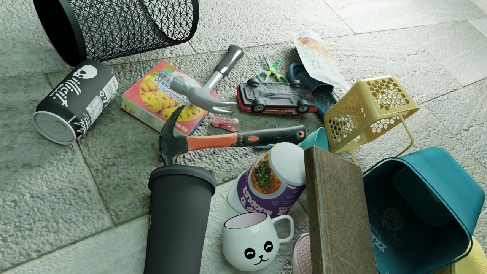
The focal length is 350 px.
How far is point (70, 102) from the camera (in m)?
0.555
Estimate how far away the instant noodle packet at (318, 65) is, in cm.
93.3
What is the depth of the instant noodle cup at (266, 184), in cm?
62.0
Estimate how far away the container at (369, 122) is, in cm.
75.7
